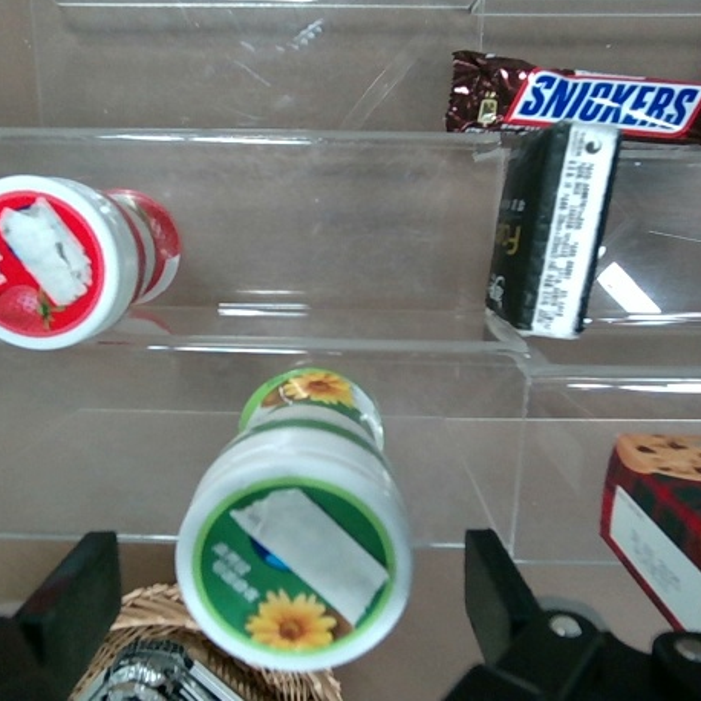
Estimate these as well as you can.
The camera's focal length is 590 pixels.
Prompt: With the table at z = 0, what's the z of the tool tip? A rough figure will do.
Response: 210 millimeters

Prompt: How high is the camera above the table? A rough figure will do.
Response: 351 millimeters

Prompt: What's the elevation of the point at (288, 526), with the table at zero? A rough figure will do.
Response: 230 millimeters

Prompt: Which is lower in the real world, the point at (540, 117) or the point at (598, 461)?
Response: the point at (540, 117)

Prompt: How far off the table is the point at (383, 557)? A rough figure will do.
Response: 231 millimeters

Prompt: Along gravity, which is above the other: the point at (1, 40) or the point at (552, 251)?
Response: the point at (552, 251)

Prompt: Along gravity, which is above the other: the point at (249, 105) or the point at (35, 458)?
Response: the point at (35, 458)

